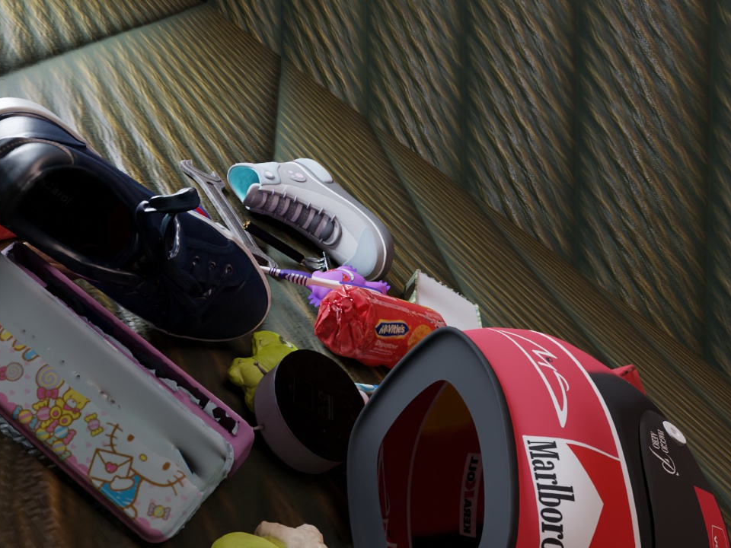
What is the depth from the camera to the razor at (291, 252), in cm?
90.9
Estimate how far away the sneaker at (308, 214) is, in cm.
98.7
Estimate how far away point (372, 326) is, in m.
0.735
